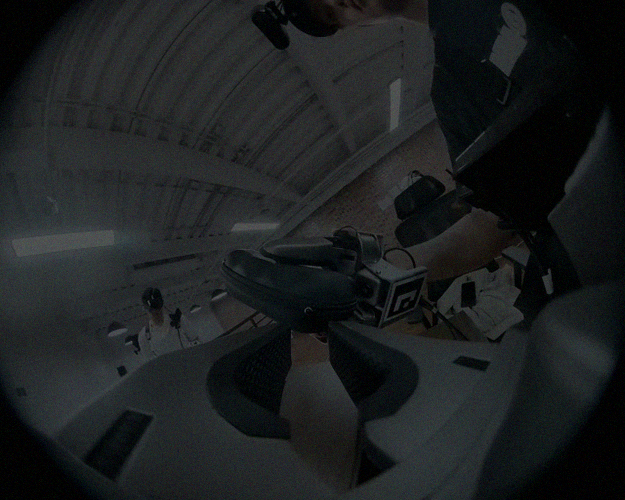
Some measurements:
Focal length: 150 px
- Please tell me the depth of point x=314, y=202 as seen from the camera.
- around 3.83 m
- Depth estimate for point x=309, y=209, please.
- around 3.93 m
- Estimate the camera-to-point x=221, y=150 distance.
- around 1.56 m
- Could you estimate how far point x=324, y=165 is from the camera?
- around 3.25 m
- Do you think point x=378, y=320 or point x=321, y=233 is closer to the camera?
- point x=378, y=320
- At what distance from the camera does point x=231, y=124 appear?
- around 1.33 m
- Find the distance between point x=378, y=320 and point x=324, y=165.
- around 3.70 m
